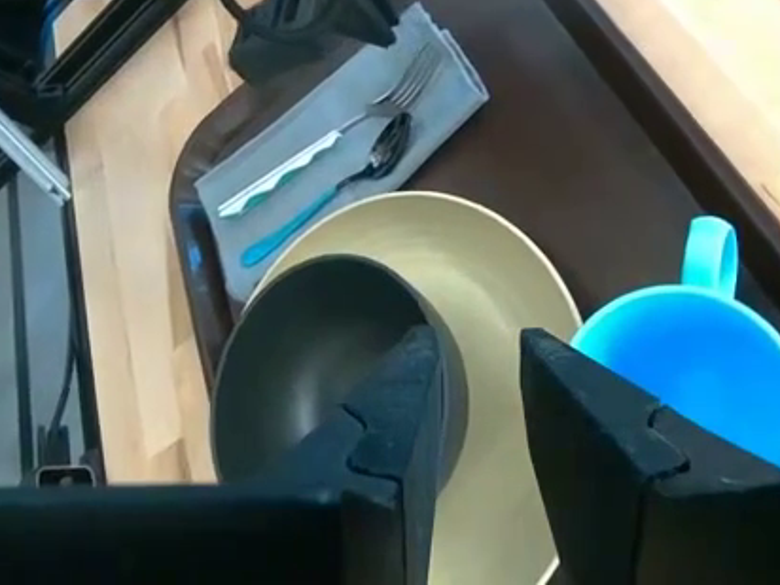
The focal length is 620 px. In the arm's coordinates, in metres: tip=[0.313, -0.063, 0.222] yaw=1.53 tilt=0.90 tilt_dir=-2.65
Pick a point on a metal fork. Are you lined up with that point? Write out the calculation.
Metal fork: pixel (404, 88)
Where the gripper would land, going straight down: (713, 442)
Error right in the image ~ -0.162 m
Error up in the image ~ 0.245 m
Image right, in the arm's axes = (cos(yaw), sin(yaw)) = (cos(1.53), sin(1.53)) = (0.041, 0.999)
Image up, in the arm's axes = (-sin(yaw), cos(yaw)) = (-0.999, 0.041)
Move = error right * image right + error up * image up = -0.162 * (0.041, 0.999) + 0.245 * (-0.999, 0.041) = (-0.251, -0.152) m
Goal = tip + move = (0.313, -0.063) + (-0.251, -0.152) = (0.062, -0.215) m
Length of the move = sqrt((-0.251)**2 + (-0.152)**2) = 0.293 m
Lined up (within 0.02 m)? 0.293 >= 0.02, so no
